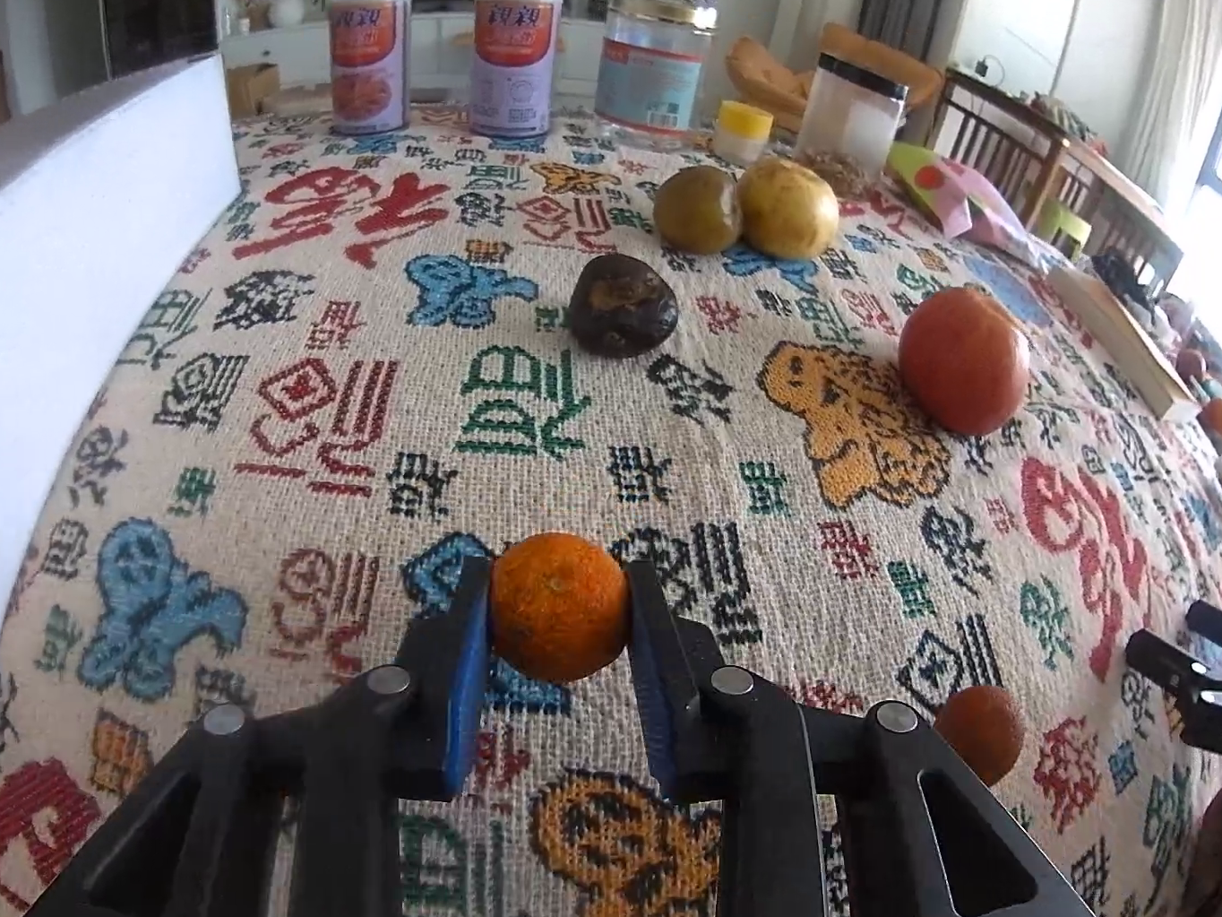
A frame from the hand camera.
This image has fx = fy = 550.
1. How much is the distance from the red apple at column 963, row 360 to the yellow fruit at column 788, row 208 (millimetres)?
123 millimetres
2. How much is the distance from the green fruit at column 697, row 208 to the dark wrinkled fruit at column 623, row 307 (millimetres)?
97 millimetres
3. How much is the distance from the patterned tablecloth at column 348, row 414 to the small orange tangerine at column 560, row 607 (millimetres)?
115 millimetres
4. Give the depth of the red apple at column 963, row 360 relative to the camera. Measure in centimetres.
17.9 centimetres
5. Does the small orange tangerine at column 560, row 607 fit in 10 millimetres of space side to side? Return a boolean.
false
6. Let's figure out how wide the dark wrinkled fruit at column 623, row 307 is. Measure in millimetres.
40 millimetres
